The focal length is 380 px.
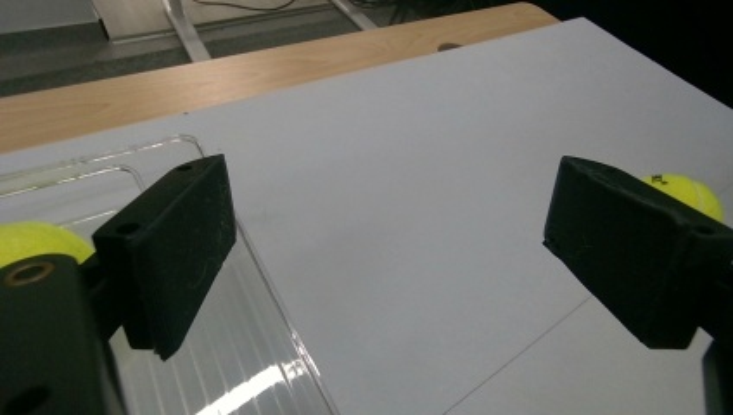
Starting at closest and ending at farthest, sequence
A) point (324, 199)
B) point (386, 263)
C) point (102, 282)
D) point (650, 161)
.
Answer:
point (102, 282)
point (386, 263)
point (324, 199)
point (650, 161)

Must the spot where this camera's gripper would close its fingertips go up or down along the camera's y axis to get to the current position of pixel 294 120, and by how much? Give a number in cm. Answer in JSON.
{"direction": "up", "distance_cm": 7.4}

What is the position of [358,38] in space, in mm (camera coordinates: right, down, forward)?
(-10, -218, 483)

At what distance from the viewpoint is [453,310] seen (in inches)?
9.76

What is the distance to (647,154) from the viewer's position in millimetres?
391

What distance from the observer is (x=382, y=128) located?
348 mm

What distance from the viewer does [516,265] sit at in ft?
0.914

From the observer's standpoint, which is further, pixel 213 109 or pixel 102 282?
pixel 213 109

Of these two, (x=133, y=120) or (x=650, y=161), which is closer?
(x=133, y=120)

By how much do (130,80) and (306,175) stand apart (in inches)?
8.80

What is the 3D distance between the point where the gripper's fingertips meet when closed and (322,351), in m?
0.145

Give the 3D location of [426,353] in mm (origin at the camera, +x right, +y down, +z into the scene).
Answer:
(36, 89, 228)

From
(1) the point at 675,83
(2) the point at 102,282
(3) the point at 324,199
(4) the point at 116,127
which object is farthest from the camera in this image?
(1) the point at 675,83

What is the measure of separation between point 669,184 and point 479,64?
25.0 cm

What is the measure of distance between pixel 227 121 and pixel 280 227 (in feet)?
0.399

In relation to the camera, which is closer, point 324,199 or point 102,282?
point 102,282

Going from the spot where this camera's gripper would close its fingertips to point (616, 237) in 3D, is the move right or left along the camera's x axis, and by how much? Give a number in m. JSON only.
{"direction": "right", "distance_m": 0.046}

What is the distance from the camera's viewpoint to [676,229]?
6.3 cm

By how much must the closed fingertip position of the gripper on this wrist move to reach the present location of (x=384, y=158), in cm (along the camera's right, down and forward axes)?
(1.1, -3.8, 21.7)

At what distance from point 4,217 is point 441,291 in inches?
11.33

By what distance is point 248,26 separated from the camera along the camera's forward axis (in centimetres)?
166.5

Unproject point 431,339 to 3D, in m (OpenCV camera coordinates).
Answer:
(0.041, 0.082, 0.234)

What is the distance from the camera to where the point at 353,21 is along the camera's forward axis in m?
1.798

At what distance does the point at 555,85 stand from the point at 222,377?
0.457m

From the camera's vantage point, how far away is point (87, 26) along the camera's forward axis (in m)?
1.378

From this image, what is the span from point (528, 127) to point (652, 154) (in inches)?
5.45

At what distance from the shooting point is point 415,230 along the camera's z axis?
0.283m
